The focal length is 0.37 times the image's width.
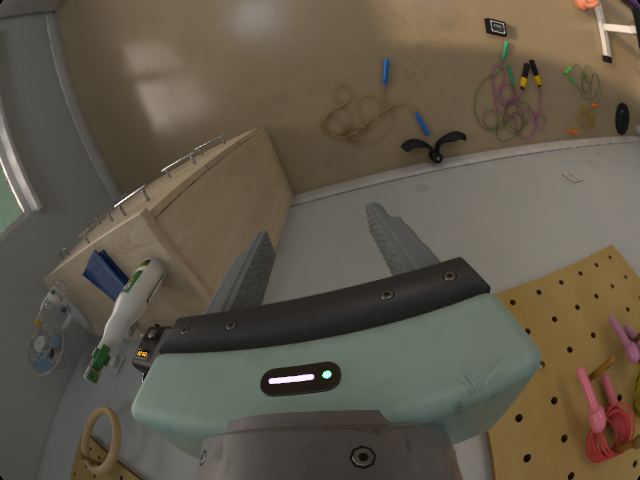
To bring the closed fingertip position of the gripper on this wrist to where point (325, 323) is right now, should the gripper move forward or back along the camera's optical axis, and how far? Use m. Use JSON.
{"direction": "back", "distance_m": 0.122}

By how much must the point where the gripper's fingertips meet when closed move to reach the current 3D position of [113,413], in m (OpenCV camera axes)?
(-0.576, 0.491, 0.173)

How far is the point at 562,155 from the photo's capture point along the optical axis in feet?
2.503

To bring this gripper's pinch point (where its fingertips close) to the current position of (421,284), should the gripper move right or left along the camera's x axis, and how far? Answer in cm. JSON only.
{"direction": "right", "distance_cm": 3.1}

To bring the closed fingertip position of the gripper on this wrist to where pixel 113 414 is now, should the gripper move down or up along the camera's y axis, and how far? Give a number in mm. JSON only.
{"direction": "down", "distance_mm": 491}

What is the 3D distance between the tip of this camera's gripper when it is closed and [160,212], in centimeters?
37.6

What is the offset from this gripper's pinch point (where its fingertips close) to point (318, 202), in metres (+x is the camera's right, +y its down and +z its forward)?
(-0.006, -0.171, 0.939)

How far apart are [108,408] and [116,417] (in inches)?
2.05

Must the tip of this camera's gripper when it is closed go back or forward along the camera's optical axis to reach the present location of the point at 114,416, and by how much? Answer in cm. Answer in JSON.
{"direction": "forward", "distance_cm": 16.5}

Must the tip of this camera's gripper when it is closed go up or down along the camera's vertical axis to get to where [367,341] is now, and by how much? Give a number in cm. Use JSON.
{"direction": "down", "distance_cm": 3.1}

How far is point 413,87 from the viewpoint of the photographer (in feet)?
2.868

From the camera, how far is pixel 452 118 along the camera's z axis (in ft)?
3.066

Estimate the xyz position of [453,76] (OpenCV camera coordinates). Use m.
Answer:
(0.620, -0.759, 0.808)

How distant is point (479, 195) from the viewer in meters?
0.764

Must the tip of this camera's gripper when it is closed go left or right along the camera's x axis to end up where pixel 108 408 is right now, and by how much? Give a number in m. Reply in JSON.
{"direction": "left", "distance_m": 0.609}

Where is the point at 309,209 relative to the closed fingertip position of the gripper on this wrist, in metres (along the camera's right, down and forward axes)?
(-0.047, -0.134, 0.911)

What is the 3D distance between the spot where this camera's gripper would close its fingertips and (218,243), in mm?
452

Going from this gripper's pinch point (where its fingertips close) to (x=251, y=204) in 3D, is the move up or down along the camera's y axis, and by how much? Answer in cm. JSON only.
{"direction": "up", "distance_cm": 11.2}
